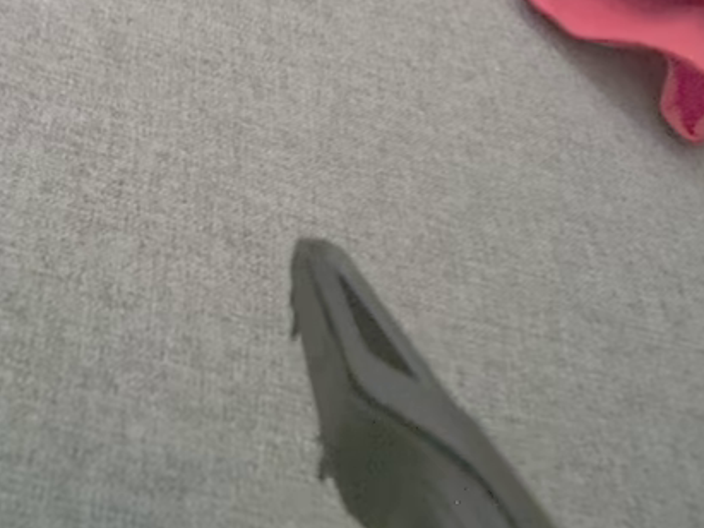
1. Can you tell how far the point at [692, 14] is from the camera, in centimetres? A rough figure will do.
27 cm
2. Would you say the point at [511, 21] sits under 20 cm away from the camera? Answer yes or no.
no
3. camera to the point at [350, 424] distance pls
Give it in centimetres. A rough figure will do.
9 cm
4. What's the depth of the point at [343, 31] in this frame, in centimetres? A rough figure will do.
21 cm
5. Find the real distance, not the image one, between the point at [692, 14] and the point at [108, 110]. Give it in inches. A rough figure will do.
7 in
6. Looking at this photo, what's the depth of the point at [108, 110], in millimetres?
159 mm
